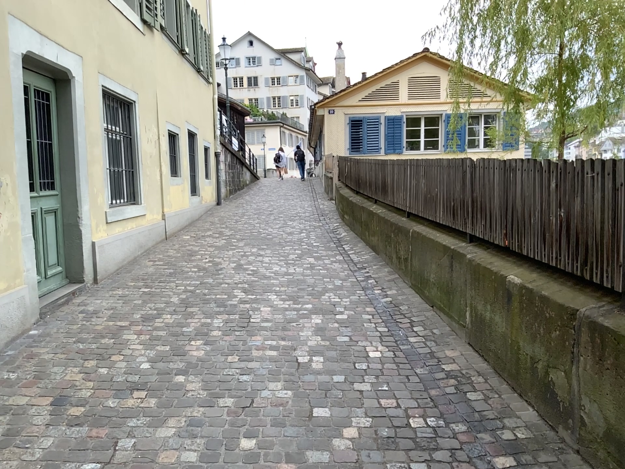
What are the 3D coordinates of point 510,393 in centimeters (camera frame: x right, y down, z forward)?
(119, 93, 305)

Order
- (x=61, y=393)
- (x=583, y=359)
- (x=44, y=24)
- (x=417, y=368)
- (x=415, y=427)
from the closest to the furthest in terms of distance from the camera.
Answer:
(x=583, y=359) → (x=415, y=427) → (x=61, y=393) → (x=417, y=368) → (x=44, y=24)

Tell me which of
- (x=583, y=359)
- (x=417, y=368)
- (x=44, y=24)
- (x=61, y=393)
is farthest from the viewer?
(x=44, y=24)

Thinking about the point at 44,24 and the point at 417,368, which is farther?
the point at 44,24

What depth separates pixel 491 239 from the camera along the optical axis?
143 inches

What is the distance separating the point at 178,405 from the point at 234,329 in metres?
1.28

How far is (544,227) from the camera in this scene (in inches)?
112

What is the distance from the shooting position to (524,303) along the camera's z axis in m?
2.91

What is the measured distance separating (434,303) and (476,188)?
48.3 inches

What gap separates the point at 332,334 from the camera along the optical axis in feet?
13.4

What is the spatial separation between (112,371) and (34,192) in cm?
201

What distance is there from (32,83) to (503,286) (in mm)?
4199

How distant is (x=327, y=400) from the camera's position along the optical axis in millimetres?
3006

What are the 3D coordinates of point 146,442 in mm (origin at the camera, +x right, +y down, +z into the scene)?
(-787, 1014, 2543)

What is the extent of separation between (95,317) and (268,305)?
4.91 feet

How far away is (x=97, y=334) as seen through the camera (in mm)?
3955

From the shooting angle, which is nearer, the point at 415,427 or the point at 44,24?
the point at 415,427

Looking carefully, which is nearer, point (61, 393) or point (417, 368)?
point (61, 393)

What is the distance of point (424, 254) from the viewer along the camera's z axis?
193 inches

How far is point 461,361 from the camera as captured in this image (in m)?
3.52

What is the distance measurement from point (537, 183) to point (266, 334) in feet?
7.39

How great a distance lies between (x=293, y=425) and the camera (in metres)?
2.73

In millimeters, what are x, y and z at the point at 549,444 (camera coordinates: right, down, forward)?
(1179, 1021, 2531)
